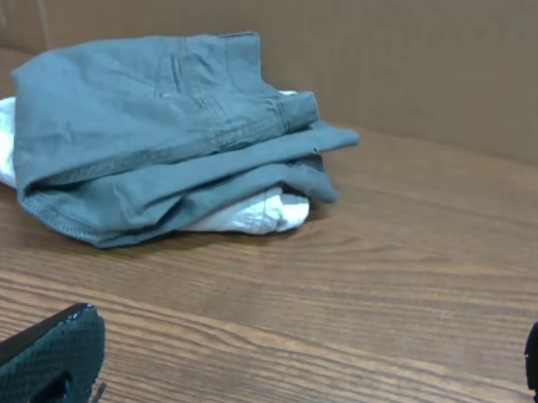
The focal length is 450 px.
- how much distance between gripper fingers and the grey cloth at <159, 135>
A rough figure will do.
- 0.30 meters
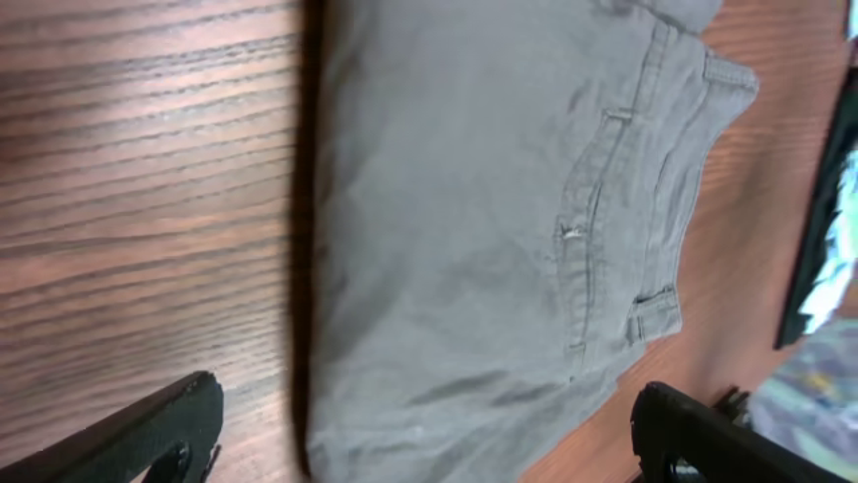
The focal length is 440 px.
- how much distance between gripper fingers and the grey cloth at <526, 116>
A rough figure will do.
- 0.14 meters
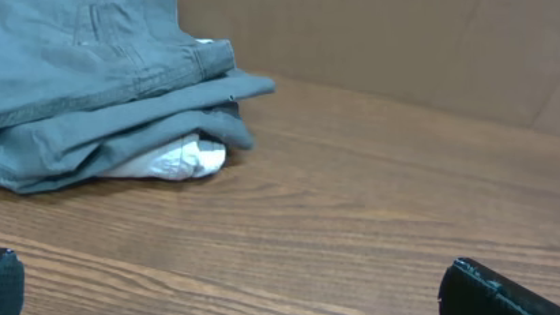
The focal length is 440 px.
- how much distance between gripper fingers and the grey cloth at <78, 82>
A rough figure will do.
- 0.31 meters
